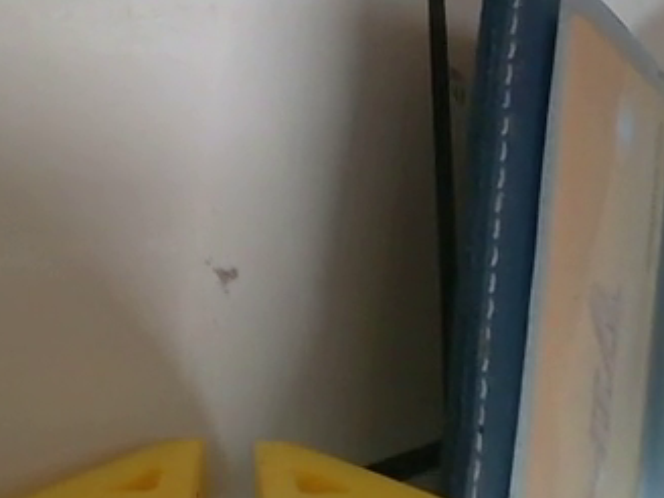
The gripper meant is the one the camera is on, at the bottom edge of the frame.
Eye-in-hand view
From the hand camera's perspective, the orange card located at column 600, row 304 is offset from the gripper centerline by 0.7 centimeters up.
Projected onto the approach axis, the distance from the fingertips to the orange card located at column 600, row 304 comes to 2.6 centimeters.
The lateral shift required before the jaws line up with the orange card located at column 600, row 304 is 5.3 centimeters right.
